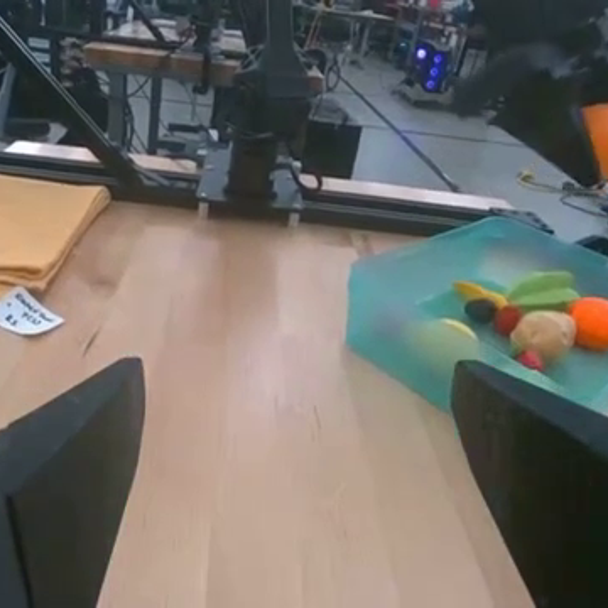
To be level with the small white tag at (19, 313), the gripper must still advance 29.5 centimetres.
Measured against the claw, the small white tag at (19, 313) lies left.
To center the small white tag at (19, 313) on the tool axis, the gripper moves 17.9 centimetres to the left and 10.4 centimetres down.
